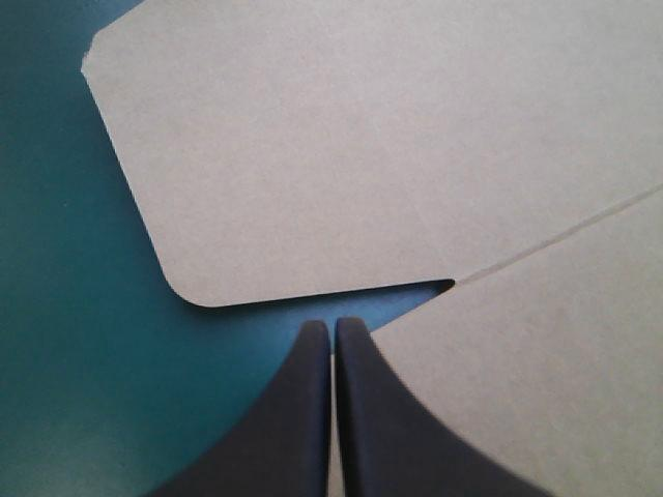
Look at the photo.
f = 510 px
What is the Euclidean distance between the spot at [332, 282] and the cover at [280, 166] (mm)? Answer: Around 54 millimeters.
Along the viewing direction, how far away is the rounded lid wing at [342, 156] (mm)? Answer: Around 218 millimeters.
How much distance lies between the spot at [334, 221] and the spot at [163, 369], point to point (mm)? Answer: Around 87 millimeters.
What's the depth to the spot at [332, 282] (mm)? Answer: Around 203 millimeters.
How far does the camera sit from the cover at [280, 166] (mm)? Answer: Around 216 millimeters.
Camera distance of the spot at [334, 221] (mm)? Answer: Around 210 millimeters.
